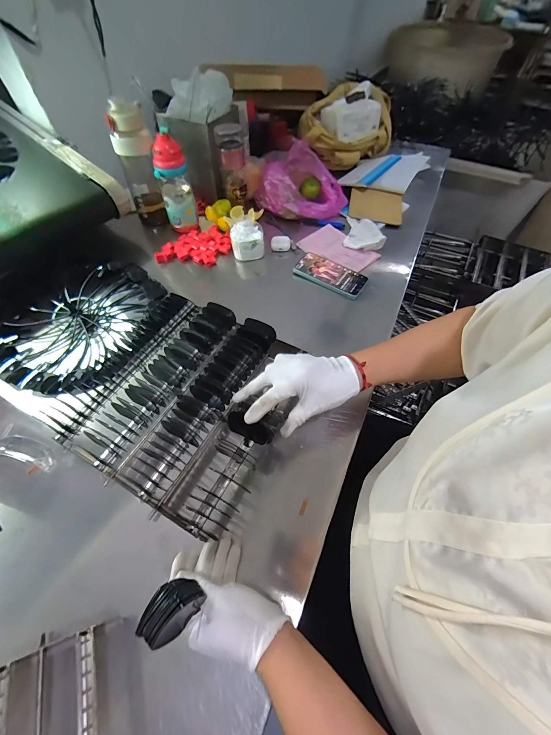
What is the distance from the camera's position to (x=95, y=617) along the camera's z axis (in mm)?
365

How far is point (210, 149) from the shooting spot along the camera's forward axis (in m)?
0.741

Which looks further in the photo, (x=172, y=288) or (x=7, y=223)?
(x=172, y=288)

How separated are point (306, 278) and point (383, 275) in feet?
1.078

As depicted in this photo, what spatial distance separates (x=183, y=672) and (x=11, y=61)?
116.4 centimetres

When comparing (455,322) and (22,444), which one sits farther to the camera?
(22,444)

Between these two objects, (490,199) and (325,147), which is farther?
(490,199)

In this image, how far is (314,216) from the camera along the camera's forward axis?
0.797 metres

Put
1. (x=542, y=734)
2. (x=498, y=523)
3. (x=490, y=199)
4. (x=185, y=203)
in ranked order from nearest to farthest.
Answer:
(x=542, y=734) < (x=498, y=523) < (x=185, y=203) < (x=490, y=199)

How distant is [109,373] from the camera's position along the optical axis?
561mm

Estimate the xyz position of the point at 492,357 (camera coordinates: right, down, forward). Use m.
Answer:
(0.243, -0.011, 0.338)

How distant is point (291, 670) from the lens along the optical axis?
0.273 metres

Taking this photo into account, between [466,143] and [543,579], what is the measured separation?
1.810m

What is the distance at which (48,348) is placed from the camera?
0.591 m

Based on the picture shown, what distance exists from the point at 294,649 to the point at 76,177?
0.935m

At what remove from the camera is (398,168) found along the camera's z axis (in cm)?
92.3

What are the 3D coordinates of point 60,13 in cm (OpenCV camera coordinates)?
(-48.4, -79.5, 67.6)

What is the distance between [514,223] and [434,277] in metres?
0.391

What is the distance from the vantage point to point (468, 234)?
4.211ft

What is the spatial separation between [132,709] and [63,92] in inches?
47.79

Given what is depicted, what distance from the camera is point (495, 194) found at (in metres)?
1.191

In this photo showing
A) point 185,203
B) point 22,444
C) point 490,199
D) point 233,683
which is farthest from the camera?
point 490,199

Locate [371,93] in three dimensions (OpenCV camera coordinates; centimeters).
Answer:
(28.1, -80.3, 88.3)
